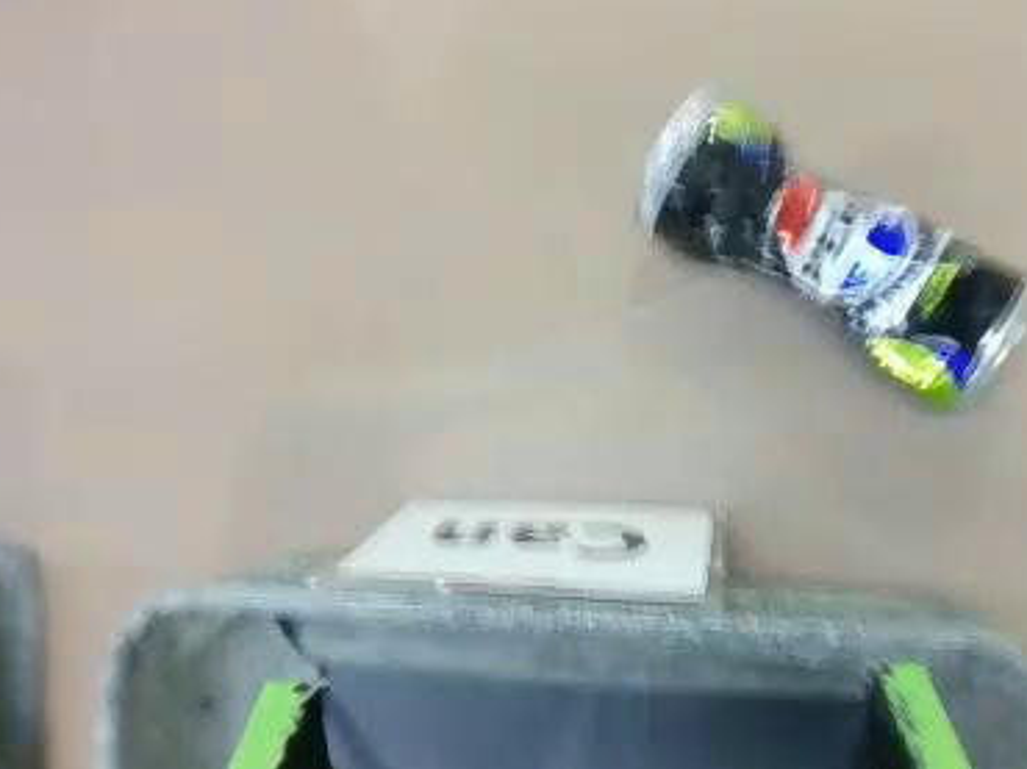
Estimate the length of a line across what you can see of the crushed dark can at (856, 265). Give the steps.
Physical size ≈ 13.1 cm
Edge pixels: (656, 142), (1005, 357)
Apparent size = sqrt((1005 - 656)^2 + (357 - 142)^2) = 410 px
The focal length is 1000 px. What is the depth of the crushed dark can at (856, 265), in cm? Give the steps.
Depth = focal length * physical size / apparent size = 1000 * 13.1 / 410 = 32.0 cm
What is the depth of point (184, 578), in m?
0.38
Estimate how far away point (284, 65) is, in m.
0.40
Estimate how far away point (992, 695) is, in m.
0.28
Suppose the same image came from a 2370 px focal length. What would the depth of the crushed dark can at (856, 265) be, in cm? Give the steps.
Depth = focal length * physical size / apparent size = 2370 * 13.1 / 410 = 75.7 cm
